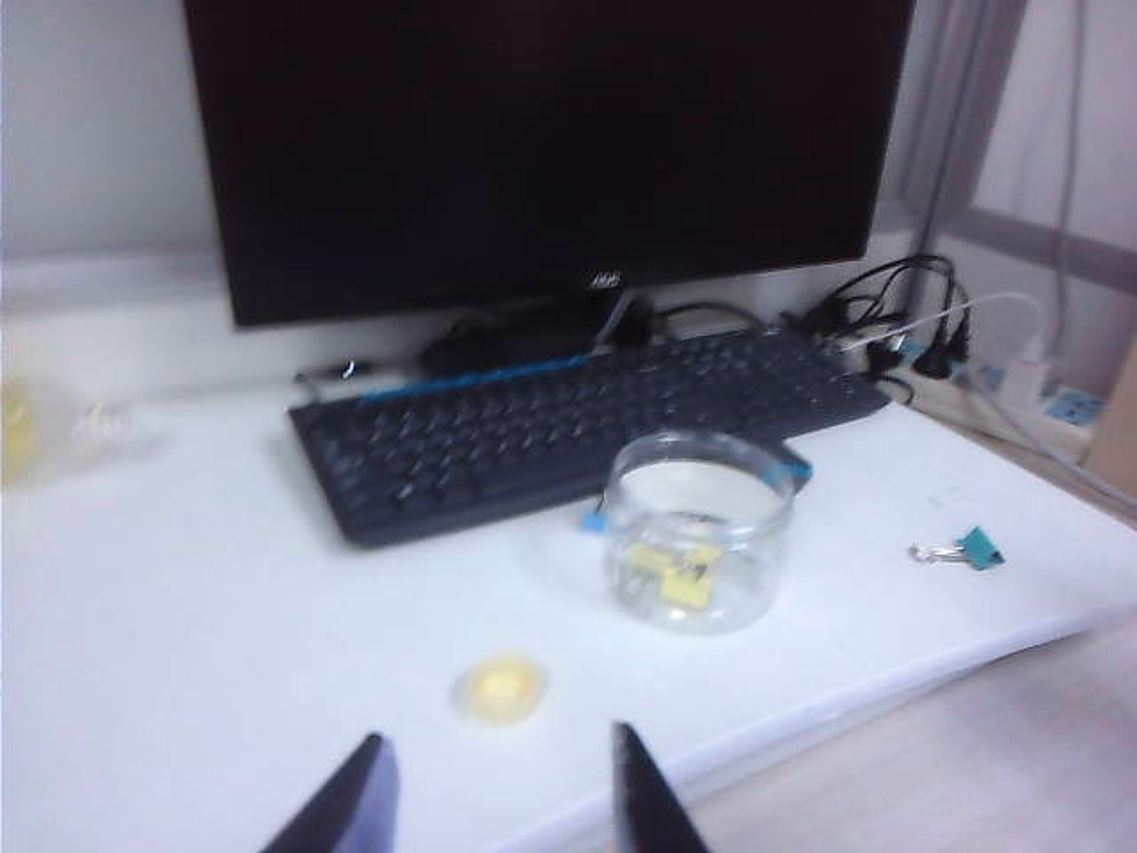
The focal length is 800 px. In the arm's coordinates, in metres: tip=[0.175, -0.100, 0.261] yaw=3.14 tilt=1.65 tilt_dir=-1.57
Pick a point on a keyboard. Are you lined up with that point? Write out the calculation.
Keyboard: at (432, 457)
Going straight down, the gripper lands: below the image
Gap right in the image: about -0.083 m
Gap up in the image: about 0.388 m
Image right, in the arm's axes = (cos(yaw), sin(yaw)) = (cos(3.14), sin(3.14)) = (-1.000, 0.002)
Image up, in the arm's axes = (-sin(yaw), cos(yaw)) = (-0.002, -1.000)
Move = gap right * image right + gap up * image up = -0.083 * (-1.000, 0.002) + 0.388 * (-0.002, -1.000) = (0.082, -0.388) m
Target = tip + move = (0.175, -0.100) + (0.082, -0.388) = (0.257, -0.488) m
Length of the move = sqrt(0.082^2 + (-0.388)^2) = 0.397 m
Lined up (within 0.02 m)? 0.397 >= 0.02, so no
